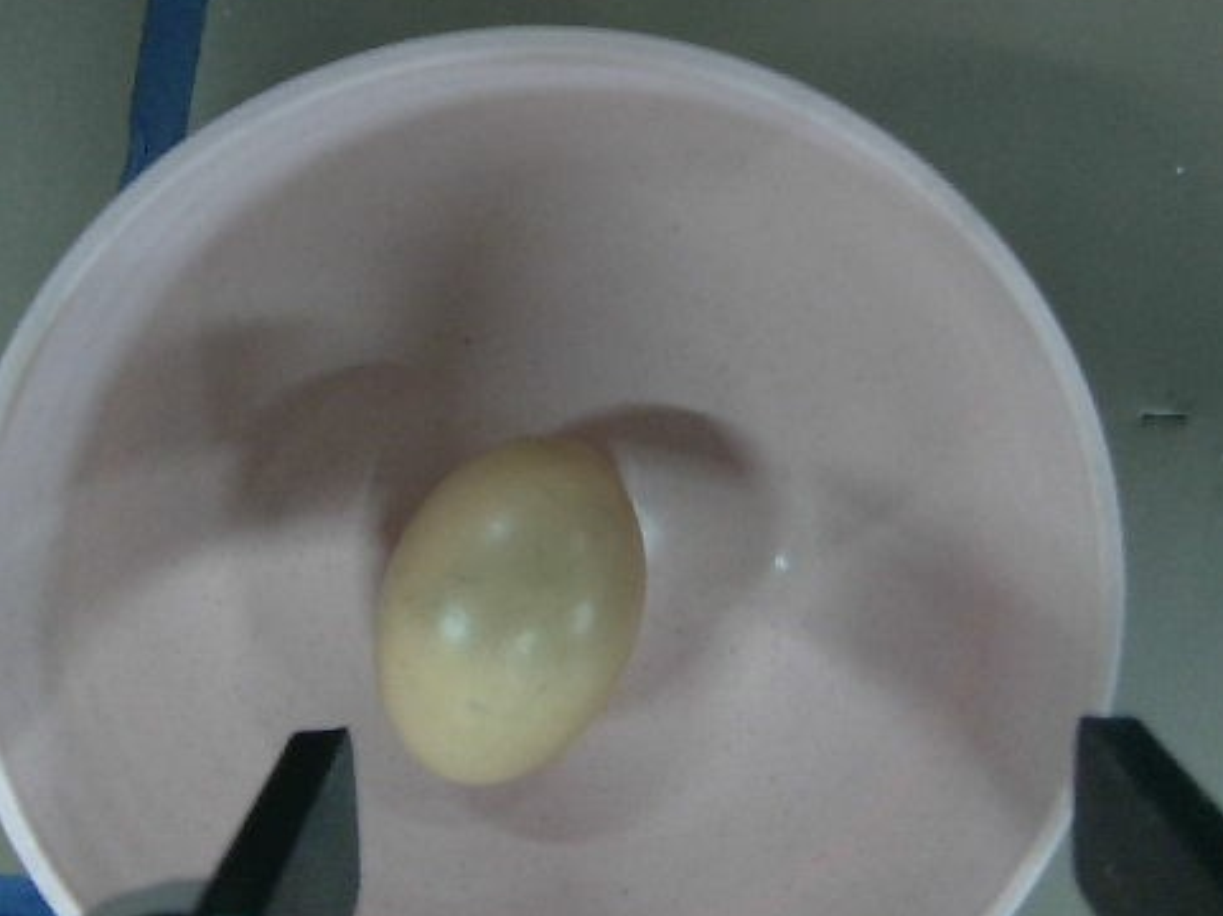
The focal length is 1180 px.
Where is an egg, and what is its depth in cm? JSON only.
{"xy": [512, 604], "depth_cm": 18.2}
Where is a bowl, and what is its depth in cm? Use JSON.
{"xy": [863, 354], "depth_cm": 19.5}
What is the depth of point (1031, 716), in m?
0.170
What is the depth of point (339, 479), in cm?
20.5
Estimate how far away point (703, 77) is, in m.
0.148
